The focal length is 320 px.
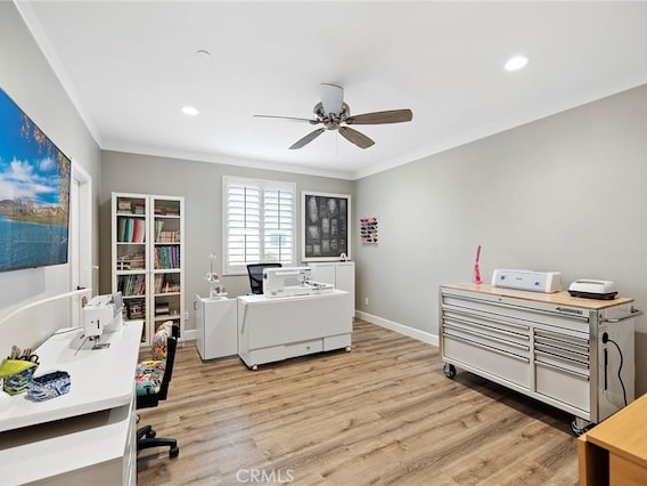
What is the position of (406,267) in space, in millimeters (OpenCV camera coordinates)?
(1236, 366, 4696)

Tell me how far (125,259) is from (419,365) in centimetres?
377

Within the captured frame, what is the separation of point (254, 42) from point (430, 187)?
117 inches

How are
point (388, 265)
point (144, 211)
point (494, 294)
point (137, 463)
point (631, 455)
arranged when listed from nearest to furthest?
point (631, 455)
point (137, 463)
point (494, 294)
point (144, 211)
point (388, 265)

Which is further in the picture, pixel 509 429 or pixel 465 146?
pixel 465 146

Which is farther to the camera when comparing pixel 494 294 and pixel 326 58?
pixel 494 294

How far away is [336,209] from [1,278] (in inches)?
183

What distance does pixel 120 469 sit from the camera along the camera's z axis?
107 centimetres

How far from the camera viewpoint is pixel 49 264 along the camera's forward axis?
6.05ft

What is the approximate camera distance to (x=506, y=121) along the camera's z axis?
3.29m

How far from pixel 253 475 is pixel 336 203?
4389 mm

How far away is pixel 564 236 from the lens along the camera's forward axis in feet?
9.39

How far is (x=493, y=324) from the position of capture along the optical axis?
2.78 metres

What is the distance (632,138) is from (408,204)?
2.52 meters

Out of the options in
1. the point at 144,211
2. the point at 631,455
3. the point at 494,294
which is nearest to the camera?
the point at 631,455

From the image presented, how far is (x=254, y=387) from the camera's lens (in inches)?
121

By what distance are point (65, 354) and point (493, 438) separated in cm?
276

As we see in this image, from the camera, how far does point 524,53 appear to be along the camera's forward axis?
2140 millimetres

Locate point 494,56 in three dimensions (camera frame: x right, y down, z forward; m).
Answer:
(1.20, -1.30, 2.19)

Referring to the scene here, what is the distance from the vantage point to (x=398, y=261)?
4846 millimetres

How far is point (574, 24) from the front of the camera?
186cm

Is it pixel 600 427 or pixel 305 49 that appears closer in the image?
pixel 600 427

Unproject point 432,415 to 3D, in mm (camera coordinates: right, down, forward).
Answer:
(876, 1387, 2526)
